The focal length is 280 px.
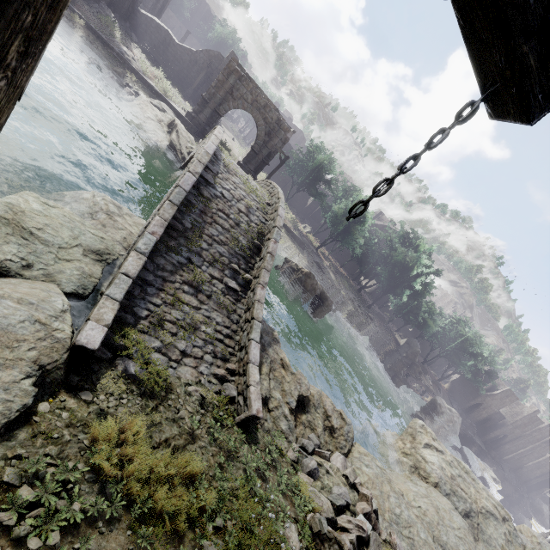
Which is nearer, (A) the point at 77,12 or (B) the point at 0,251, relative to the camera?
(B) the point at 0,251

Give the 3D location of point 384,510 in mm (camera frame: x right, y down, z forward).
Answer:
(3121, 6718, 7832)

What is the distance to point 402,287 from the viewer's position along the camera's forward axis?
125 ft

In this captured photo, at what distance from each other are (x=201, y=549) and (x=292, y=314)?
1603cm

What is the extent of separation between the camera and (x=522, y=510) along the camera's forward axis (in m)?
50.3

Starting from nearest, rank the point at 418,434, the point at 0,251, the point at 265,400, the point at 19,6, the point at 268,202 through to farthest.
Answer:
the point at 19,6 → the point at 0,251 → the point at 265,400 → the point at 268,202 → the point at 418,434

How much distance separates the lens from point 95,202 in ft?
26.8

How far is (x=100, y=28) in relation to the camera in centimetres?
2055

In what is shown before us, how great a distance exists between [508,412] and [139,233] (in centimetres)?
8107

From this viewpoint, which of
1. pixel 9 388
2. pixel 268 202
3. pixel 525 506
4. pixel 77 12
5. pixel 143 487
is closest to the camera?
pixel 9 388

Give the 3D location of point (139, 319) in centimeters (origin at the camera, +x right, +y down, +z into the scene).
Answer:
(-308, 101, 627)

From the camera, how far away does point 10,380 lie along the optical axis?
11.3 ft

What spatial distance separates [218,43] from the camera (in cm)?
5178

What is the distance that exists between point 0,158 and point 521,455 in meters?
92.4

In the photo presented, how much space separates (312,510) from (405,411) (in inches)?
1091

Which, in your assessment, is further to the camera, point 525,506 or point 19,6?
point 525,506

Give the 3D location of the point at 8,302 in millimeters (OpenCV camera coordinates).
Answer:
(-3968, 403, 4090)

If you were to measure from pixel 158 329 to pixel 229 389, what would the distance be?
2.29 metres

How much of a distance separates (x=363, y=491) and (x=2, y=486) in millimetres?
8113

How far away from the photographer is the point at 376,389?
25.3 metres

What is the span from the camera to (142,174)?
15188mm

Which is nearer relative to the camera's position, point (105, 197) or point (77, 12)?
point (105, 197)

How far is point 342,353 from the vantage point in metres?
23.5
